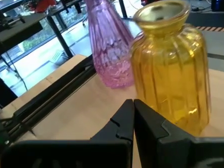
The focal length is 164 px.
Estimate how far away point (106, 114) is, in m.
0.20
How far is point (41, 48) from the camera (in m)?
3.20
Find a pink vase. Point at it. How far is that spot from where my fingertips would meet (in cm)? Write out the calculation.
Where the fingertips would meet: pixel (134, 105), depth ≈ 10.9 cm
Pink vase: pixel (107, 42), depth ≈ 19.1 cm
Ahead = object depth - fingertip depth = 19.1 - 10.9 = 8.2 cm
Right of the fingertips ≈ -2.3 cm
Down from the fingertips ≈ -5.9 cm
Distance = √(ahead² + right² + down²) = √(8.2² + (-2.3)² + (-5.9)²) = 10.4 cm
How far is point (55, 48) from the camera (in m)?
2.96
